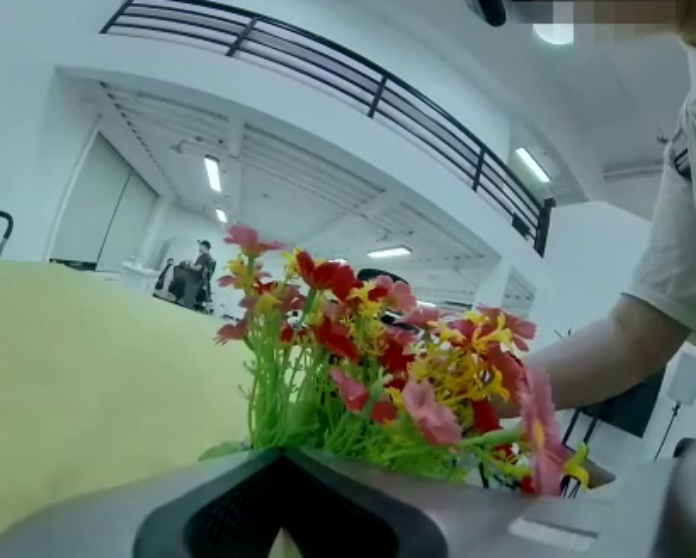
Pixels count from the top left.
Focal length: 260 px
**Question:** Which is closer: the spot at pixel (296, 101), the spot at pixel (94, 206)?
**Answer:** The spot at pixel (296, 101)

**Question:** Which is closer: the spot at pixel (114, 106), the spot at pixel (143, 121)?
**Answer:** The spot at pixel (114, 106)

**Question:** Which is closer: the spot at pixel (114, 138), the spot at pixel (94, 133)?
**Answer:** The spot at pixel (94, 133)

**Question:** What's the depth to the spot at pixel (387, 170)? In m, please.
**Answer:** 2.53 meters

